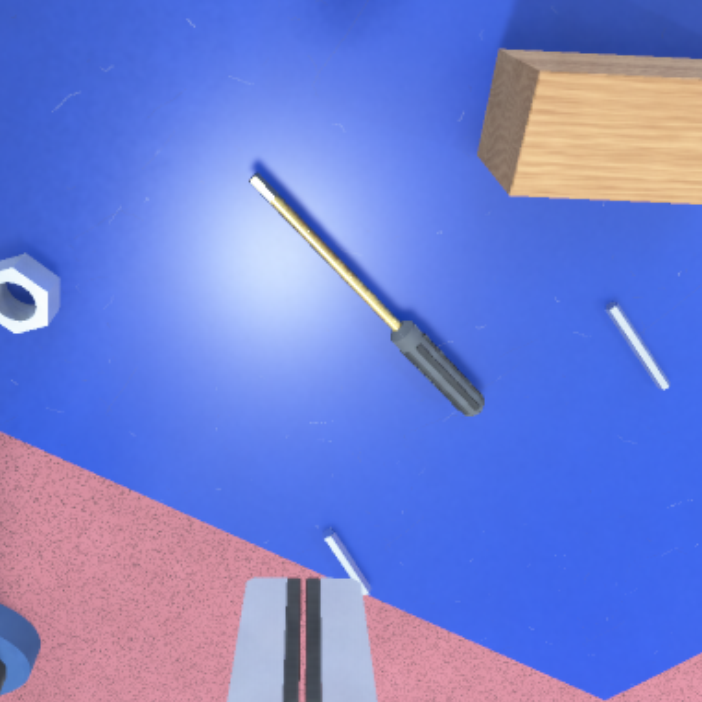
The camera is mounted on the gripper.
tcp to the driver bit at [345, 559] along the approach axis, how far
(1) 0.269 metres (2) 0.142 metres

(2)

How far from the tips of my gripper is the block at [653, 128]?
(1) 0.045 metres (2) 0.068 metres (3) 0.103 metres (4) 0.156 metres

(4)

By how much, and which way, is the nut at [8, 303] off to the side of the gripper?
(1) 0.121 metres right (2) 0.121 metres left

(2)

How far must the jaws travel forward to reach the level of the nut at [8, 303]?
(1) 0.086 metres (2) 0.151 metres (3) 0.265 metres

(2)

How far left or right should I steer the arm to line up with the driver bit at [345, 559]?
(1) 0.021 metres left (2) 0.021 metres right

(2)

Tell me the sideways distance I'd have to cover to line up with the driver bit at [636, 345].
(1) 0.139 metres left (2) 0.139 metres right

(2)

